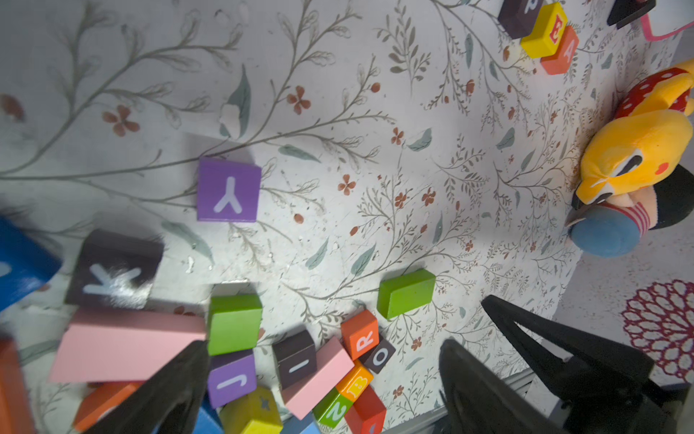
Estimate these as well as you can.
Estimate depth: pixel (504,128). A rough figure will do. Around 26 cm.
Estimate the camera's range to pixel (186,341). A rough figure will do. Around 13 cm.
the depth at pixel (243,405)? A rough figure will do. Around 16 cm.
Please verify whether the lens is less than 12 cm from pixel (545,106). No.
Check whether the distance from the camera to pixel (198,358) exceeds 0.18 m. No.
